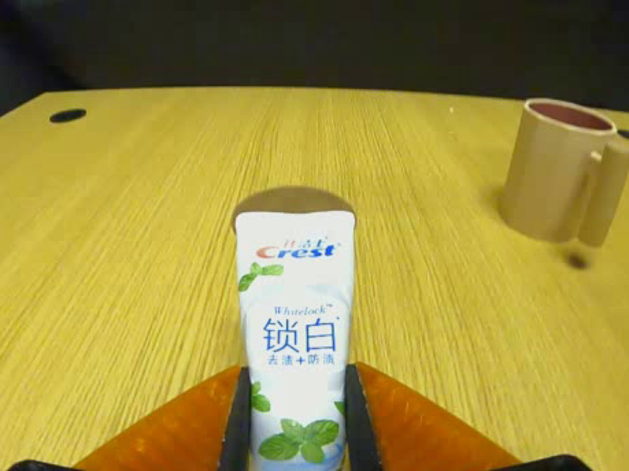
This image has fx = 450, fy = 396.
Say which is nearer to the lens: pixel (367,73) or pixel (134,200).
Answer:
pixel (134,200)
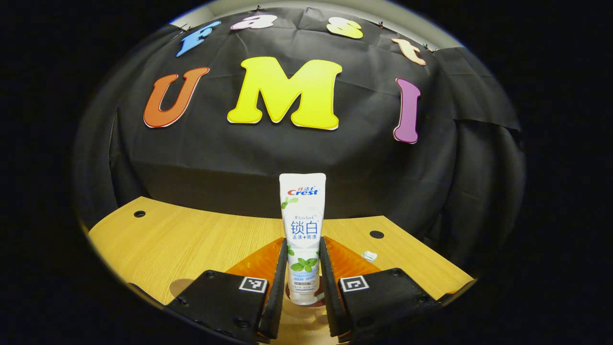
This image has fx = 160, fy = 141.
Say which is nearer to the lens: pixel (330,178) or pixel (242,247).
Answer:
pixel (242,247)
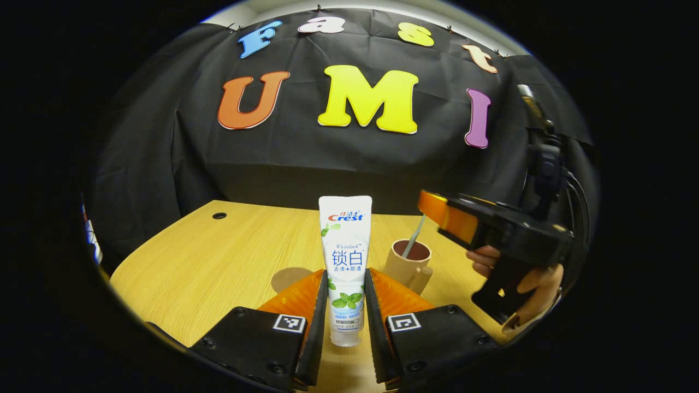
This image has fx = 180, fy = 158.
Say which is nearer to the lens: pixel (290,271) or pixel (327,204).
Answer:
pixel (327,204)
